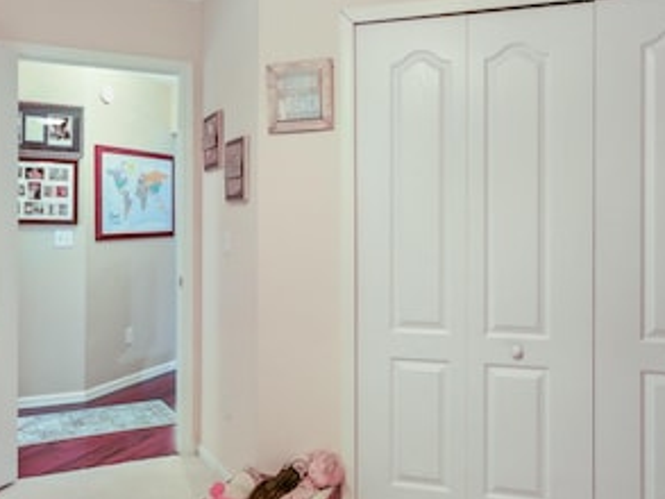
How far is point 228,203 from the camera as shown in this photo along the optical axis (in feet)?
9.88

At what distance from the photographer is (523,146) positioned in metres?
2.28

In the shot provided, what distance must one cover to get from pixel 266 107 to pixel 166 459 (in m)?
1.95

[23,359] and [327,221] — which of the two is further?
[23,359]

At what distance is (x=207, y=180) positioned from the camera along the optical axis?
10.9 feet

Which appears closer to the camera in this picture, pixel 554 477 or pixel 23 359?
pixel 554 477

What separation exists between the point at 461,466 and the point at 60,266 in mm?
3210

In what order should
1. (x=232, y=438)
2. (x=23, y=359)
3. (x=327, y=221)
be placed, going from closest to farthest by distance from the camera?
1. (x=327, y=221)
2. (x=232, y=438)
3. (x=23, y=359)

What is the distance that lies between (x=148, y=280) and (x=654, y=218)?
3.99 metres

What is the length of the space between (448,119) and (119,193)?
319 cm

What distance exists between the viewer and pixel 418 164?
243 centimetres

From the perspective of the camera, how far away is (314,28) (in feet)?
8.30

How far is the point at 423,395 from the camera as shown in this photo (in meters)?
2.48

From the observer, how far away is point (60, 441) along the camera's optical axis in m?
3.80

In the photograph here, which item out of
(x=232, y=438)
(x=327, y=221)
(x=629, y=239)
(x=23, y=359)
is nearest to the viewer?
(x=629, y=239)

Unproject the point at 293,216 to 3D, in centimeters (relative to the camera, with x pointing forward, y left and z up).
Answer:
(261, 15, 14)

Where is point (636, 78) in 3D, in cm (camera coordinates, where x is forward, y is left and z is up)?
(213, -102, 58)

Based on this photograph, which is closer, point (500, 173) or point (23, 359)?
point (500, 173)

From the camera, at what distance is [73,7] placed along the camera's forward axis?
126 inches

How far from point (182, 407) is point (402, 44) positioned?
223 centimetres

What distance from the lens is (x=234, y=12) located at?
2.93 m

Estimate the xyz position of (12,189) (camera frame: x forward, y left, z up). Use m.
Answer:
(3.08, 1.46, 0.28)

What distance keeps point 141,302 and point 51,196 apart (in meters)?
1.10
